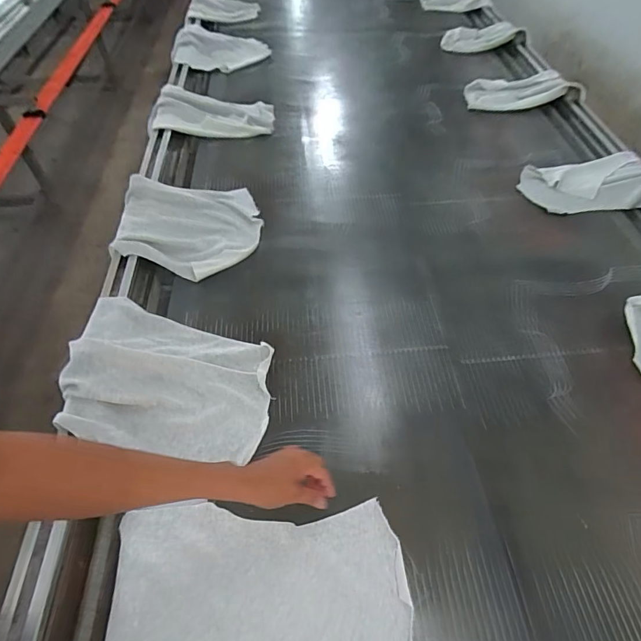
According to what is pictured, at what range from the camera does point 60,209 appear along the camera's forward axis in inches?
85.83

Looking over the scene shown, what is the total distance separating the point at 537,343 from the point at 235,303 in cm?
60.5

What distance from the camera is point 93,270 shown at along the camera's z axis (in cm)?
197.2

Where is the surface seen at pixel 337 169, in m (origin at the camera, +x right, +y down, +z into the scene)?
(0.055, -0.405, 1.199)

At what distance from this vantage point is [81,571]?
21.29 inches

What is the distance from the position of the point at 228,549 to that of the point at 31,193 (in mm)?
2189

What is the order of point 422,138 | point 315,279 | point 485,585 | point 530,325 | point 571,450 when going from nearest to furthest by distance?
point 485,585 → point 571,450 → point 530,325 → point 315,279 → point 422,138

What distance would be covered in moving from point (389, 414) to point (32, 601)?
0.551 metres

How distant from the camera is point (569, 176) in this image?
3.596ft

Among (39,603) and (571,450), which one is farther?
(571,450)

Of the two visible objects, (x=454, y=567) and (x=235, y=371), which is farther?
(x=235, y=371)

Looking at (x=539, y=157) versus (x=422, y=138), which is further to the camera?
(x=422, y=138)

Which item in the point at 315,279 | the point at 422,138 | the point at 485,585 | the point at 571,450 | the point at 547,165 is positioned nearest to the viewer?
the point at 485,585

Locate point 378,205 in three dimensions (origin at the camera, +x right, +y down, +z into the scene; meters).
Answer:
(0.152, -0.280, 1.071)

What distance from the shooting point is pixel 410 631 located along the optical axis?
46.3 centimetres

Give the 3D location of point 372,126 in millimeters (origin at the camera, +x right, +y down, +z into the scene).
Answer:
(177, -610, 1404)

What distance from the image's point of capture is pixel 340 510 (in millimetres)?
576

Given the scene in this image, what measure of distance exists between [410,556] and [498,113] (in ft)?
4.422

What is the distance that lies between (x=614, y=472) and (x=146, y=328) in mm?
840

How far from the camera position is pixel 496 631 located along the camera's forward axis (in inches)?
18.25

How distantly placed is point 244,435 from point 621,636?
0.592m

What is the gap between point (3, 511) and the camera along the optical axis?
0.391 meters

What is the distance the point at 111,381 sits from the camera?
71.9 cm
